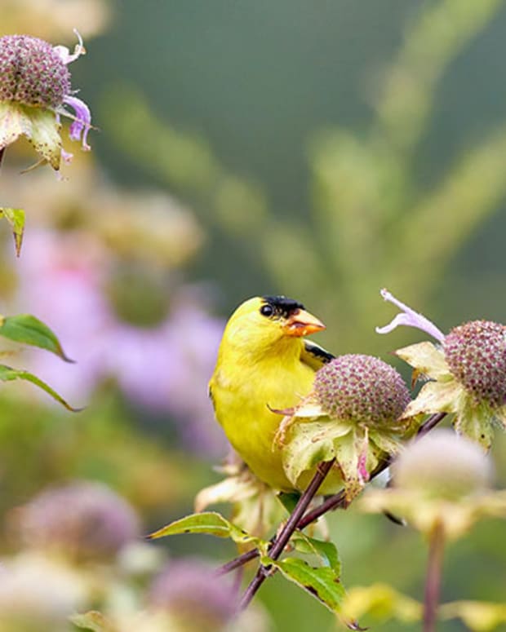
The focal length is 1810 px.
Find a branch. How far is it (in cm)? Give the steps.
Position in the image: (327, 502)
Opposite edges: (218, 574), (445, 416)
Apparent size = √((445 − 218)² + (574 − 416)²) = 277 px
Real size ≈ 12.0 cm
Depth = focal length × real size ÷ apparent size = 1810 × 12.0 ÷ 277 = 78.4 cm
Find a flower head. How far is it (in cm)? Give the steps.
Position in the image: (346, 422)
Opposite edges: (295, 486), (392, 367)
Apparent size = √((392 − 295)² + (486 − 367)²) = 154 px
Real size ≈ 6.9 cm
Depth = focal length × real size ÷ apparent size = 1810 × 6.9 ÷ 154 = 81.1 cm
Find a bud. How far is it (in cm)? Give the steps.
Position in the image: (79, 521)
Opposite edges: (18, 519), (138, 523)
Apparent size = √((138 − 18)² + (523 − 519)²) = 120 px
Real size ≈ 4.3 cm
Depth = focal length × real size ÷ apparent size = 1810 × 4.3 ÷ 120 = 64.9 cm
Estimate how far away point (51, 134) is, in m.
0.792
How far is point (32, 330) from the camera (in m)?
0.823
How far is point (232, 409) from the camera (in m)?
1.065
